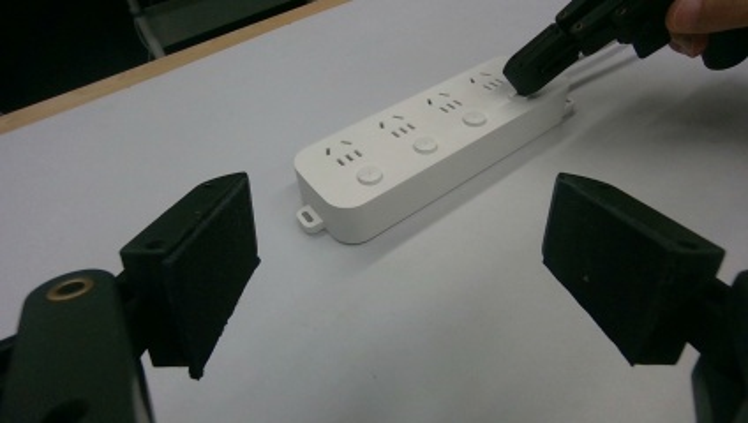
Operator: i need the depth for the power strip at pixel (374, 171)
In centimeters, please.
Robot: 23 centimeters
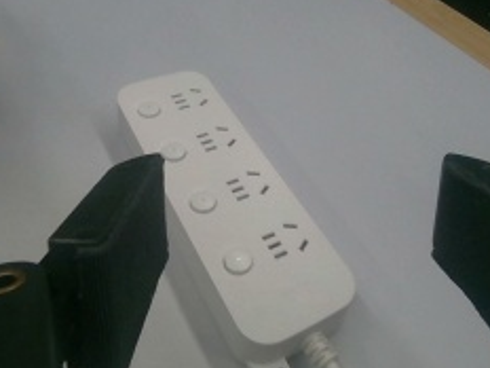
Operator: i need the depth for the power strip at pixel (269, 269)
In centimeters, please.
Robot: 24 centimeters
